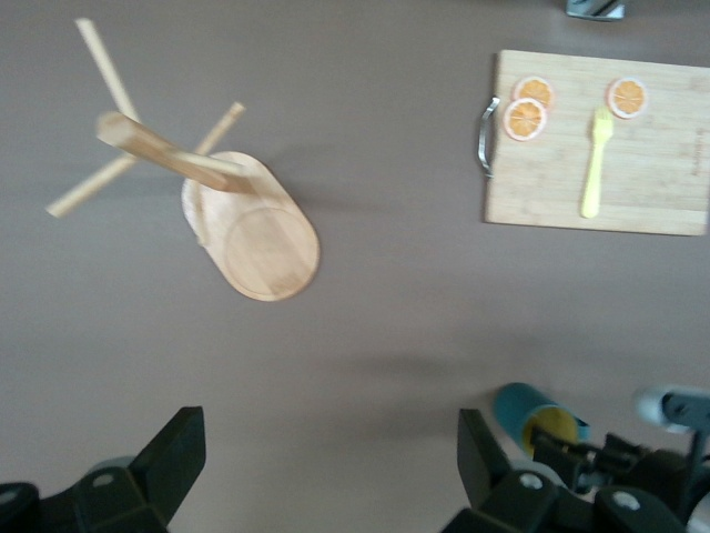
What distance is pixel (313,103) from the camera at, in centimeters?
59.3

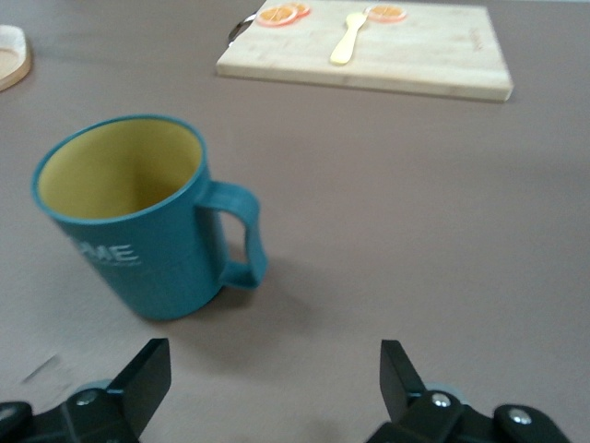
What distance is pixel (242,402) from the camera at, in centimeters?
19.1

